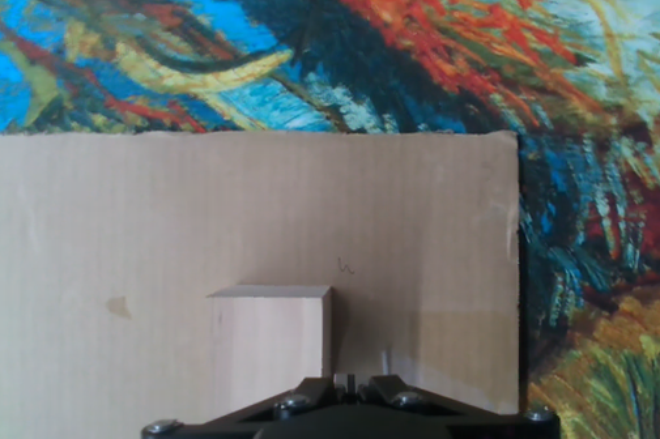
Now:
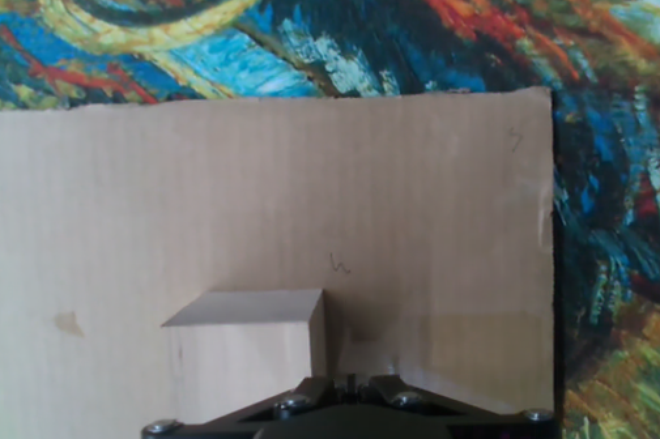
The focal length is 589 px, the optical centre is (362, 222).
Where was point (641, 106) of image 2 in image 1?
[588, 149]
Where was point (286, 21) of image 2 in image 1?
[311, 74]
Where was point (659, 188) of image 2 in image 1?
[604, 215]
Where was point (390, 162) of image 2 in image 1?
[388, 185]
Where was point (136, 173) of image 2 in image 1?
[184, 186]
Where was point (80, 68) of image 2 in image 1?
[146, 103]
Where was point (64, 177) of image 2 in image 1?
[126, 187]
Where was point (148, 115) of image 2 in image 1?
[198, 141]
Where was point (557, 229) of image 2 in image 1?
[522, 245]
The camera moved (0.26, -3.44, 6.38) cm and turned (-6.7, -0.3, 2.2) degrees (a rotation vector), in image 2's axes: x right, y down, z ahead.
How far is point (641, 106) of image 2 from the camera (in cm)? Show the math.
Match in image 1: (588, 149)
Lens distortion: small
With the camera's turn undone = (588, 149) rotated by (6.7, 0.3, -2.2) degrees = (592, 68)
Shift in x = 592 - 641 = -49 px
Pixels from centre = 592 - 362 = 230 px
Depth = (focal length × move right - pixels from centre × move ahead) / shift = (589 × 0.26 - 230 × 6.38) / (-49) = (153.14 - 1467.4) / (-49) = -1314.26 / (-49) = 26.8 cm
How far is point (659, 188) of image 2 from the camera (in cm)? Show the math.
Match in image 1: (604, 215)
Lens distortion: small
With the camera's turn undone = (604, 215) rotated by (6.7, 0.3, -2.2) degrees = (608, 136)
Shift in y = 136 - 188 = -52 px
Pixels from centre = 136 - 222 = -86 px
Depth = (focal length × move down - pixels from centre × move ahead) / shift = (589 × (-3.44) - (-86) × 6.38) / (-52) = (-2026.16 - (-548.68)) / (-52) = -1477.48 / (-52) = 28.4 cm
